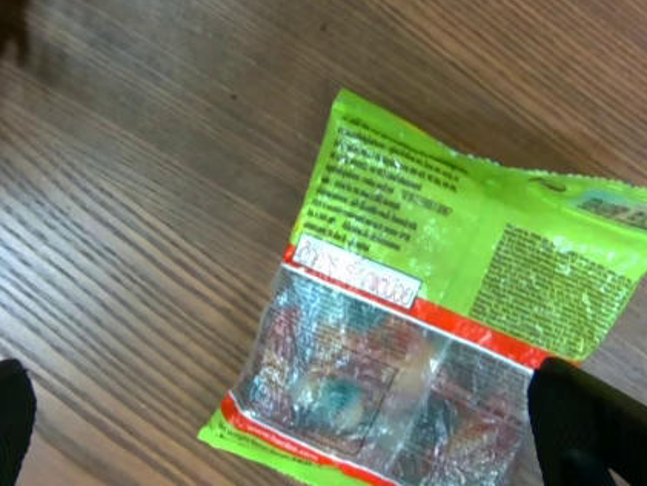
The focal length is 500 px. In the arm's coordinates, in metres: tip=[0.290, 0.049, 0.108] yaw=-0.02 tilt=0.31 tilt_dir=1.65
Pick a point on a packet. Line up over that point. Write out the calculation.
Packet: at (464, 265)
Where the gripper would land: (290, 257)
Error right in the image ≈ 0.066 m
Error up in the image ≈ 0.000 m
Image right, in the arm's axes = (cos(yaw), sin(yaw)) = (cos(-0.02), sin(-0.02)) = (1.000, -0.020)
Image up, in the arm's axes = (-sin(yaw), cos(yaw)) = (0.020, 1.000)
Move = error right * image right + error up * image up = 0.066 * (1.000, -0.020) + 0.000 * (0.020, 1.000) = (0.066, -0.001) m
Target = tip + move = (0.290, 0.049) + (0.066, -0.001) = (0.356, 0.048) m
Distance to move = sqrt(0.066^2 + (-0.001)^2) = 0.066 m
Already lined up (within 0.02 m)? 0.066 >= 0.02, so no
